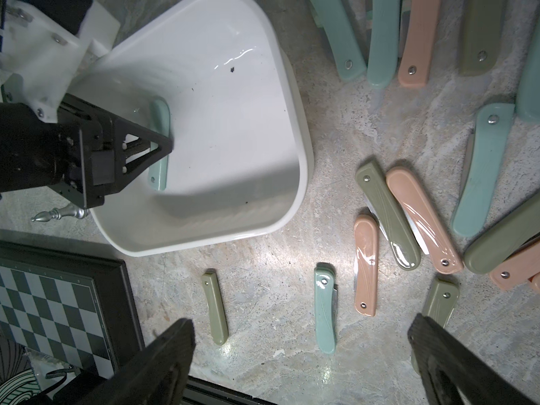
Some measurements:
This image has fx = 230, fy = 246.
### Along the gripper's forward direction, how far do the fingertips have left to the folded teal fruit knife at pixel <158, 115>, in centimeters?
19.6

### To point the jaws dead-on at the folded teal fruit knife at pixel <158, 115>, how much should they move horizontally and vertically in the end effector's frame, in centimeters?
left 15.5 and up 5.4

### how far ahead along the gripper direction is the white storage box at pixel <233, 139>
[centimeters]
17.2

### Is the white storage box at pixel <233, 139> left or right of the gripper, and by how much, in centimeters?
left 6.8

